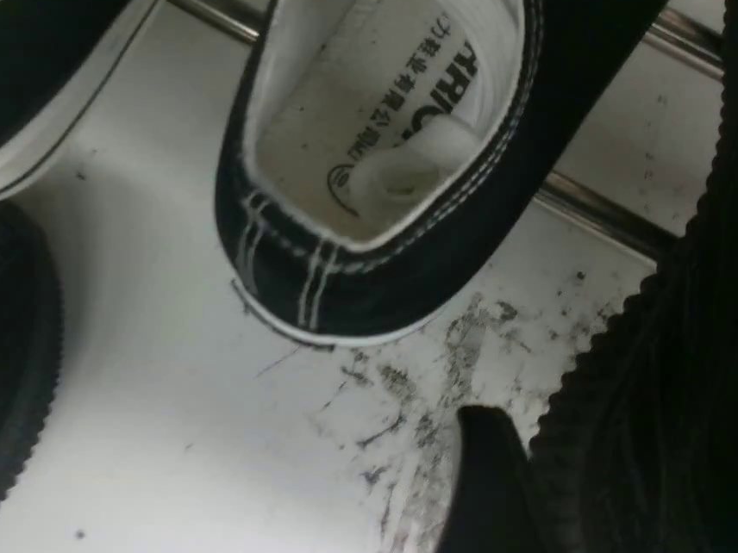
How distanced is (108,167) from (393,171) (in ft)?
0.55

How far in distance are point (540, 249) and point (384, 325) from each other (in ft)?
0.46

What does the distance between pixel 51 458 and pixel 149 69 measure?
0.15 metres

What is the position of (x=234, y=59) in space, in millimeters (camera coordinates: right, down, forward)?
(-53, -86, 308)

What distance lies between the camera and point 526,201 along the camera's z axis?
172mm

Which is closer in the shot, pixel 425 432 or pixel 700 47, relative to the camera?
pixel 425 432

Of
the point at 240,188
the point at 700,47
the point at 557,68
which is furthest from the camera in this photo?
the point at 700,47

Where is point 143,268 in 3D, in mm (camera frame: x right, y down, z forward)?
(-83, -3, 285)

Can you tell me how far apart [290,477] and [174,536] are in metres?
0.04

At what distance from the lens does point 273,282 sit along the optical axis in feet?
0.47

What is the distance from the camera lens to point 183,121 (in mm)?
300

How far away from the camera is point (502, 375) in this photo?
28.5cm

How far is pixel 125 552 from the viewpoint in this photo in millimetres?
262

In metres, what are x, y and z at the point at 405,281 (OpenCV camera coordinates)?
(0.007, 0.001, 0.148)

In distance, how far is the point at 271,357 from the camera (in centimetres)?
28.1

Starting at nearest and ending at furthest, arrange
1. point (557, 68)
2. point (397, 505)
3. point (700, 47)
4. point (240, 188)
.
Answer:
point (240, 188) < point (557, 68) < point (397, 505) < point (700, 47)

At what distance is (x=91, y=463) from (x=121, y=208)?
0.307 feet

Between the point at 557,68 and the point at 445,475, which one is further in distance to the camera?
the point at 445,475

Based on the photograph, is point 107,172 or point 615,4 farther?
point 107,172

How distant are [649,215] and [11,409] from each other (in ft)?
0.78

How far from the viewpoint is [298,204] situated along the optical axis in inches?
5.15

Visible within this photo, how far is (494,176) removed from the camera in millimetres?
155

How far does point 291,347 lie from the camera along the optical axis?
11.09 inches
